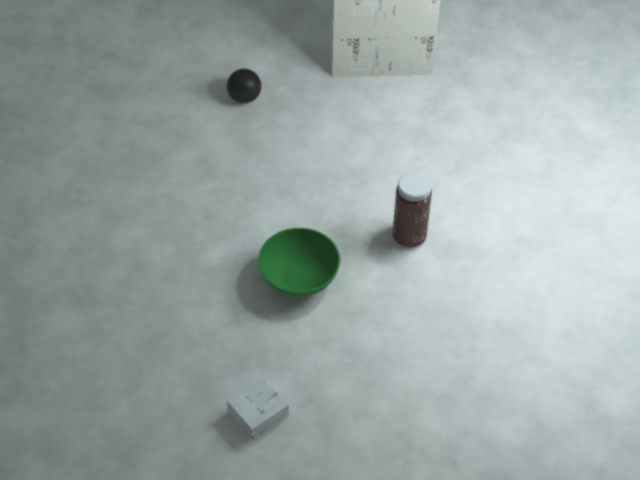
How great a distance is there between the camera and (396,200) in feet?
7.387

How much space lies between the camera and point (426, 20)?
2.484m

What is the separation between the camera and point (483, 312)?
223.9 cm

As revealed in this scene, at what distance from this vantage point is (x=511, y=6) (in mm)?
2723

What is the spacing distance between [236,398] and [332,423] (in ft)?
0.516

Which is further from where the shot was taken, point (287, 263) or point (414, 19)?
point (414, 19)

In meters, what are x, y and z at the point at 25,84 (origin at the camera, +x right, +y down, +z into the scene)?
(-0.570, -0.301, 2.567)

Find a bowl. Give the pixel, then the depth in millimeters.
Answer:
(299,261), 2297 millimeters

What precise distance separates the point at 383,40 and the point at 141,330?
0.742 meters

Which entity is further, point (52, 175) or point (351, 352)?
point (52, 175)

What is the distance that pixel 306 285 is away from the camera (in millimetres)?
2266

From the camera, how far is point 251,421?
81.32 inches

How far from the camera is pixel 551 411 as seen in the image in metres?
2.119

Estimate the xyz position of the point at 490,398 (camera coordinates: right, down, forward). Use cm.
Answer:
(27.4, 25.5, 213.3)

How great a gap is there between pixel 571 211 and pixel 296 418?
2.143 feet

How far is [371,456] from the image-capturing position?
2.064 metres

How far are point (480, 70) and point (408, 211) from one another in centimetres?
48.9

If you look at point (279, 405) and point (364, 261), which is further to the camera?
point (364, 261)
